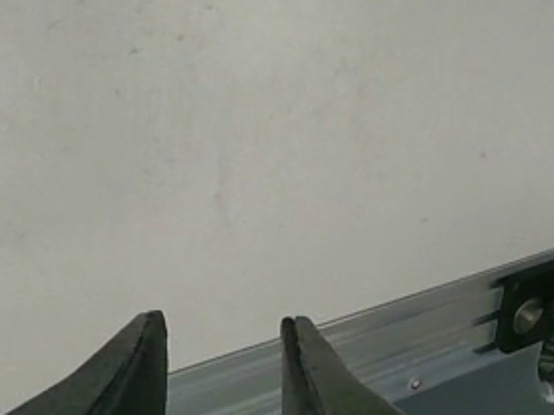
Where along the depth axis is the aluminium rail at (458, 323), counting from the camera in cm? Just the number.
58.0
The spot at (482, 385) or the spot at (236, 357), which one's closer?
spot at (236, 357)
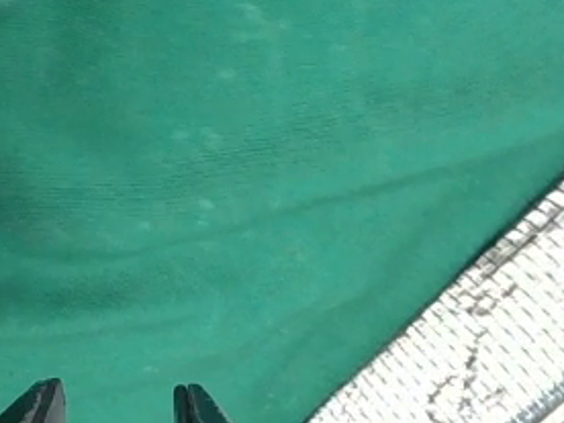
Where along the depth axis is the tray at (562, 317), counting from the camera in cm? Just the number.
32.4
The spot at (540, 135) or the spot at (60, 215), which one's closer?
spot at (60, 215)
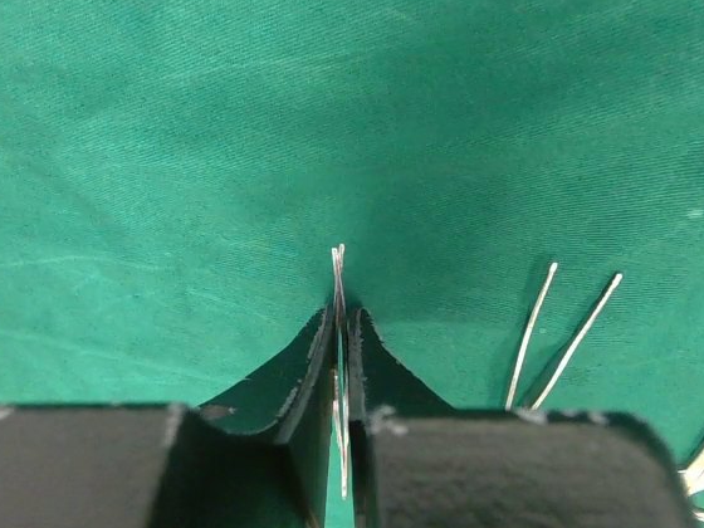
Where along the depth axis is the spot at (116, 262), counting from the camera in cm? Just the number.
16.1
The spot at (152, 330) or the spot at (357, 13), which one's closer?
spot at (357, 13)
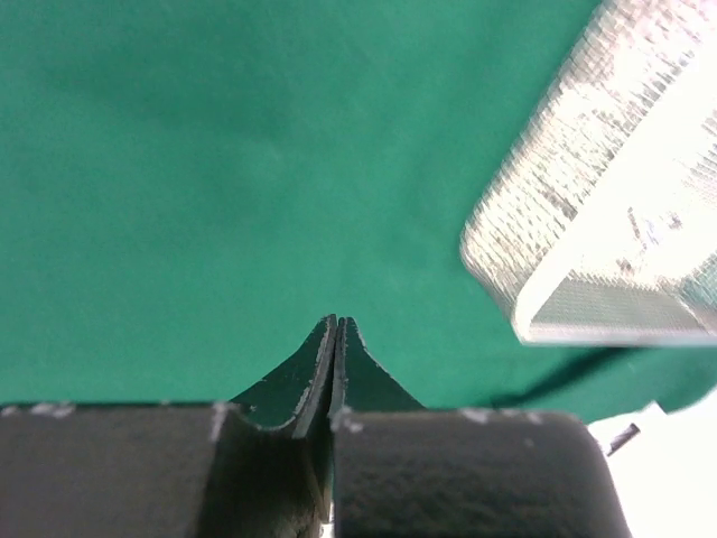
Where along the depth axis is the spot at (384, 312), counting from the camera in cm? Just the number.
29.8
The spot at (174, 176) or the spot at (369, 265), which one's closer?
spot at (174, 176)
